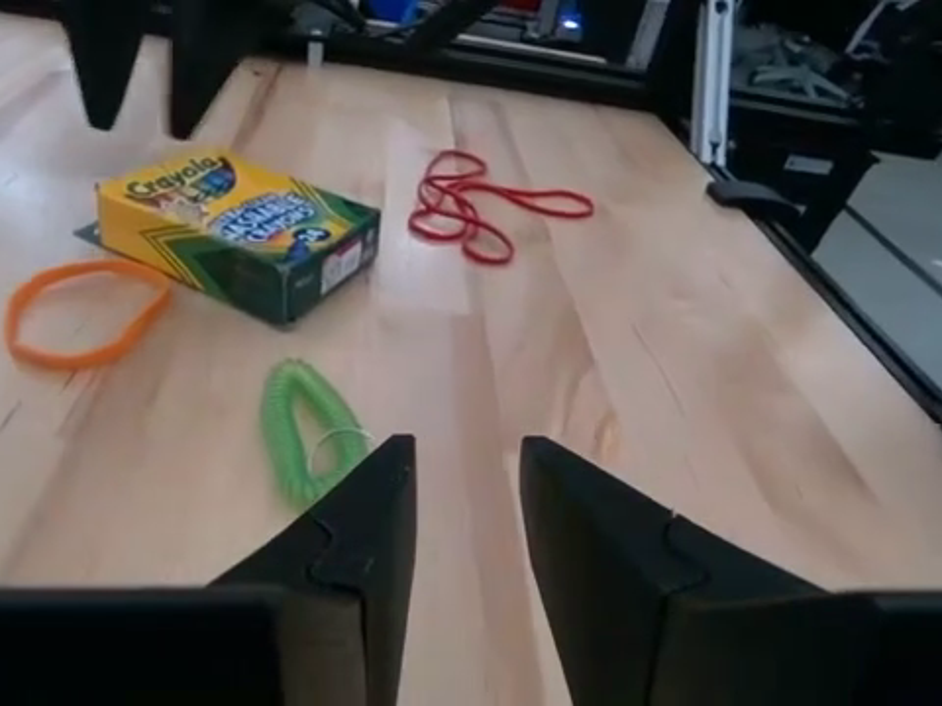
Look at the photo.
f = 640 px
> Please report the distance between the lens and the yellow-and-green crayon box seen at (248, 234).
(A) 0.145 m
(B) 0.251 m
B
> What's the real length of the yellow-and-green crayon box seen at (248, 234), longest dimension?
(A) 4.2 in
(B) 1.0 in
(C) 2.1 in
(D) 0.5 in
A
